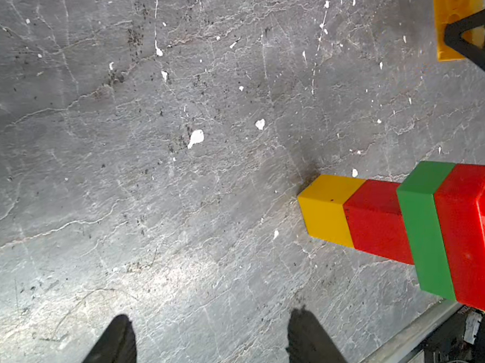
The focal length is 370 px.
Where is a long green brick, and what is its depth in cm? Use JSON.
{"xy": [416, 190], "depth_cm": 19.2}
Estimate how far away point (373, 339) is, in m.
0.320
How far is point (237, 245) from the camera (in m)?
0.232
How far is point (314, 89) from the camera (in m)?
0.277
